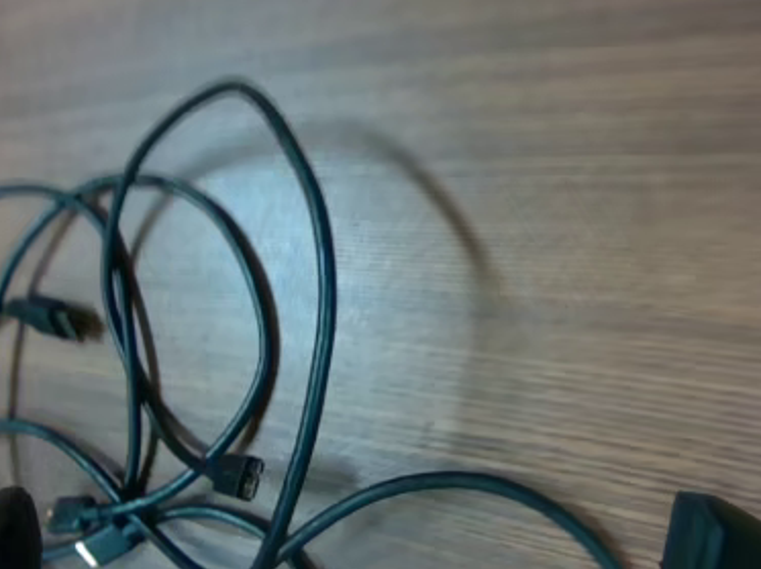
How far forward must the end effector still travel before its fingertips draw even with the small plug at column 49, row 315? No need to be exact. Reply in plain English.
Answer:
The forward offset of the small plug at column 49, row 315 from the gripper's fingertips along the approach axis is 8 in.
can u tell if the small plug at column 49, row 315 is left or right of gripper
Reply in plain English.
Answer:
To reach the small plug at column 49, row 315, the hand has to go left.
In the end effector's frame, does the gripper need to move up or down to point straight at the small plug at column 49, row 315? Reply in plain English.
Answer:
To aim directly at the small plug at column 49, row 315, the end effector must shift, in its own frame, down.
